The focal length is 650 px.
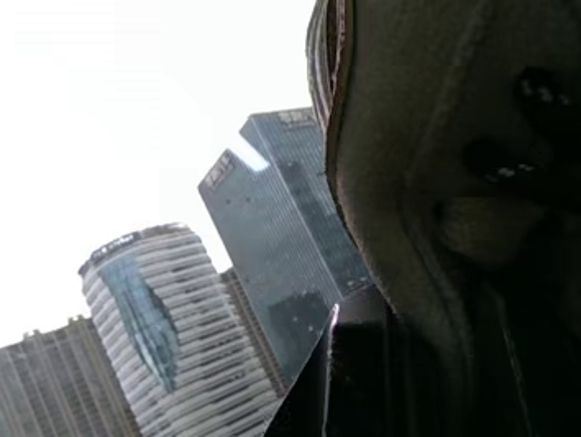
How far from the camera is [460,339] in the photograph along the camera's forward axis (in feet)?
0.24

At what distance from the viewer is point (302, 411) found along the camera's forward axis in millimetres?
67

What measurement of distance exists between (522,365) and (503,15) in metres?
0.03

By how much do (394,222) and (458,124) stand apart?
0.046 ft

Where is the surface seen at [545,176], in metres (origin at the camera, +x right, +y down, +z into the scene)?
(0.028, -0.005, 0.067)

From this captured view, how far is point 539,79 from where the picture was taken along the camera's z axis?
0.199ft

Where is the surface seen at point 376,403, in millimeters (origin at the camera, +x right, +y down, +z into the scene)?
(9, 19, 64)

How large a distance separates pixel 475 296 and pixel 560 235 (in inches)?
0.62

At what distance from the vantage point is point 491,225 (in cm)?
7.3

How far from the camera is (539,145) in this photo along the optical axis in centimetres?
6.6

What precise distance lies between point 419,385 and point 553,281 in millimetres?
27

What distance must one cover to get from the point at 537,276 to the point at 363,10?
0.136 ft

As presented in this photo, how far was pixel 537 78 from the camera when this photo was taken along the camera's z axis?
0.06 meters

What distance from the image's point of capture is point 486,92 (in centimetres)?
6.2

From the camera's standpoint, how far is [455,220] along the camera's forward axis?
0.07 metres

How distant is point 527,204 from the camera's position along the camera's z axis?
0.07m

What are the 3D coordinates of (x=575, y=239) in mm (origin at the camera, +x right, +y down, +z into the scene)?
(37, 3, 81)
